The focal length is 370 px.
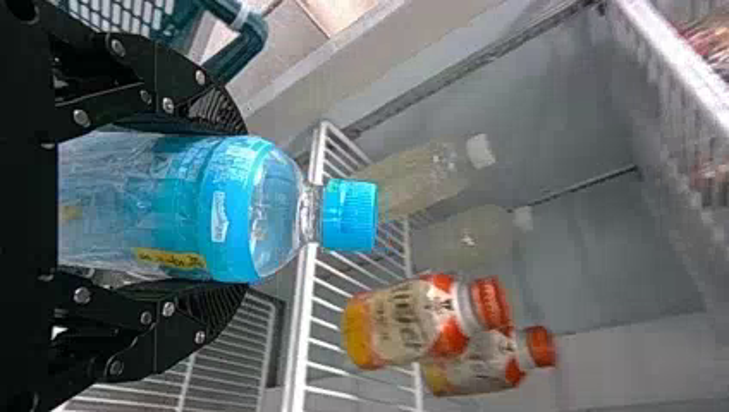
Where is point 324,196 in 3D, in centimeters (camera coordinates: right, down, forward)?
(-2.0, -0.3, 16.2)

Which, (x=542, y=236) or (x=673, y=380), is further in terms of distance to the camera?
(x=542, y=236)

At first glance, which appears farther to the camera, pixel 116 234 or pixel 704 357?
pixel 704 357

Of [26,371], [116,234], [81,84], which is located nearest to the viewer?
[26,371]

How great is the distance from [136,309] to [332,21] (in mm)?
1235

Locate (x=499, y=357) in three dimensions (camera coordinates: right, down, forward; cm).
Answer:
(12.1, 14.5, 35.0)

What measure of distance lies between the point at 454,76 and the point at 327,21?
90.5 centimetres

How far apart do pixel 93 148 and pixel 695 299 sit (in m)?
0.571

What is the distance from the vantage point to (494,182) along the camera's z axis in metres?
0.526

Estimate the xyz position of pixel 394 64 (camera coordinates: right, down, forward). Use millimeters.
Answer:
(24, -141, 374)

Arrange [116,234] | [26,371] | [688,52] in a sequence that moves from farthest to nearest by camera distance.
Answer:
[688,52]
[116,234]
[26,371]

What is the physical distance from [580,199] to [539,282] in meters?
0.136

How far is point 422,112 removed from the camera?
42.1 centimetres

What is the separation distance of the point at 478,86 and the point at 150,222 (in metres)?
0.345

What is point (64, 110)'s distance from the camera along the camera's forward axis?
0.089 metres

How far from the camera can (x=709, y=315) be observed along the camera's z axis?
1.324 ft

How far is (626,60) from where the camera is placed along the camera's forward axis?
0.301m

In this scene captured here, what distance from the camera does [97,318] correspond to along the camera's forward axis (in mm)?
97

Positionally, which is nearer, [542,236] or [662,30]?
[662,30]

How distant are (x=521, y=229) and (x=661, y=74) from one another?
22.4 cm

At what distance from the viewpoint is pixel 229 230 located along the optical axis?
0.143 meters

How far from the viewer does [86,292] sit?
9.4 centimetres

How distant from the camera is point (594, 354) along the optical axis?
17.72 inches
